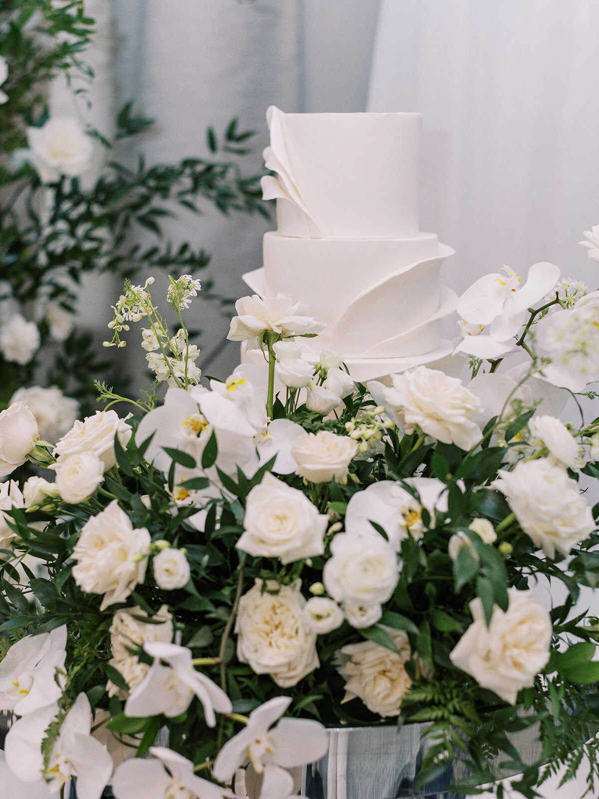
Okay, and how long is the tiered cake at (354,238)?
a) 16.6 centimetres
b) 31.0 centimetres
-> b
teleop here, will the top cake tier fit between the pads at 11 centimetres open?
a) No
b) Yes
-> a
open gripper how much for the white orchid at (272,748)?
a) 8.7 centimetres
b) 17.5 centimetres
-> a
